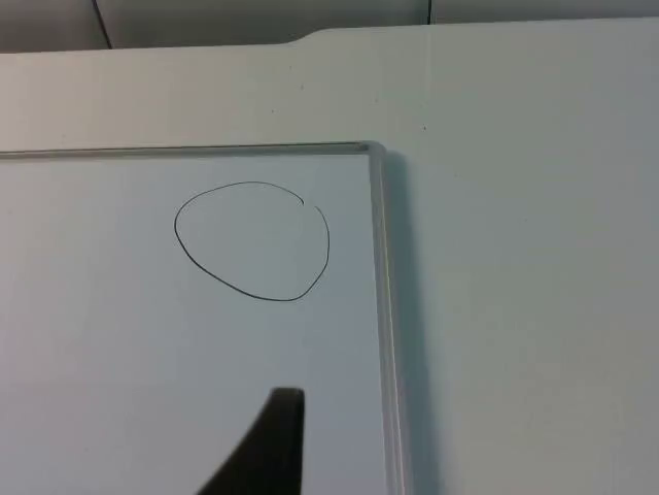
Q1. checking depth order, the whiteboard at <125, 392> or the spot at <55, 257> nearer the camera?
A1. The whiteboard at <125, 392>

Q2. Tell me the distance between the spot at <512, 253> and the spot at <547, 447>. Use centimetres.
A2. About 16.5 centimetres

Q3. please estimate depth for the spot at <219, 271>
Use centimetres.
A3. About 49.5 centimetres

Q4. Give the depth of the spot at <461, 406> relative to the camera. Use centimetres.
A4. About 42.0 centimetres

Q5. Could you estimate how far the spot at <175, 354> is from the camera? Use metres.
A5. About 0.448 metres

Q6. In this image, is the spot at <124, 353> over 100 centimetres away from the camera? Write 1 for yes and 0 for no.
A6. 0

